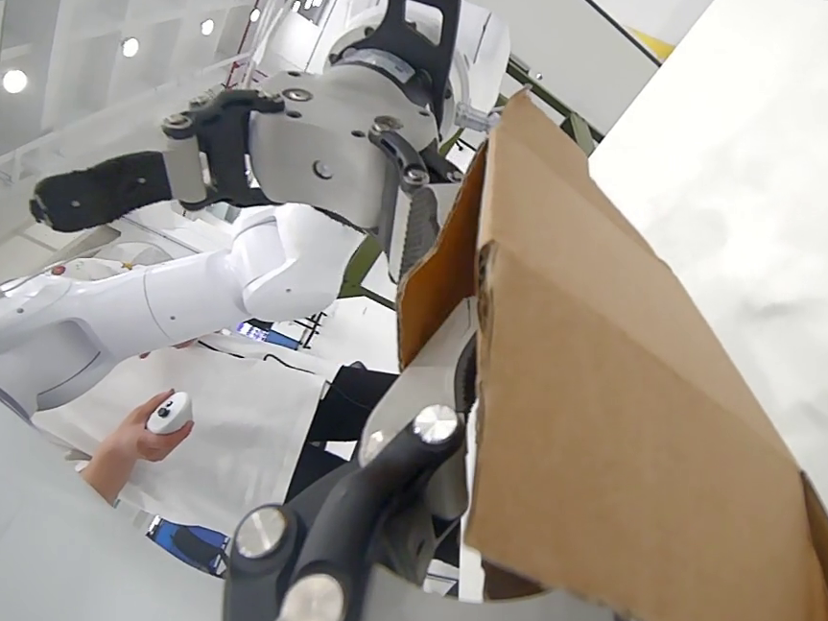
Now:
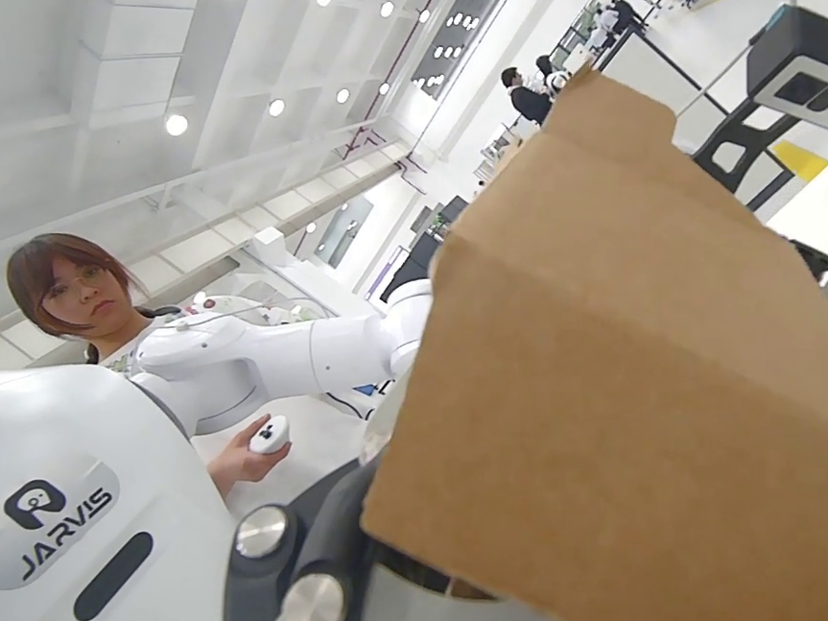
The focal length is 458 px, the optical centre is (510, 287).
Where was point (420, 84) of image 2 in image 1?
[297, 8]
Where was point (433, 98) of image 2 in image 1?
[313, 23]
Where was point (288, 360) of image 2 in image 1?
[124, 314]
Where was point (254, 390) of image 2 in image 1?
[98, 354]
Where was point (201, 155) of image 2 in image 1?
[50, 113]
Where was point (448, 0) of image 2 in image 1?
out of view
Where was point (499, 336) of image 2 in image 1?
moved
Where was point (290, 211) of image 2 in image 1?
hidden
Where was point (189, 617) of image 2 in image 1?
[50, 592]
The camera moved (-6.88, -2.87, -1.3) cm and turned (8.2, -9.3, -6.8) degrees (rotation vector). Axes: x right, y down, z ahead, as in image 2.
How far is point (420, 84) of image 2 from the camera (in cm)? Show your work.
In image 1: (297, 8)
Lens distortion: small
With the camera's turn undone = (297, 8) rotated by (-8.2, 9.3, 6.8) degrees = (419, 87)
Parallax in y = 87 - 84 = 3 px, too small to triangulate
Estimated depth ≈ 623.0 cm
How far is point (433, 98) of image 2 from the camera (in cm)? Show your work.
In image 1: (313, 23)
Lens distortion: small
With the camera's turn undone = (313, 23) rotated by (-8.2, 9.3, 6.8) degrees = (431, 99)
Parallax in x = 431 - 433 = -2 px, too small to triangulate
Estimated depth ≈ 615.1 cm
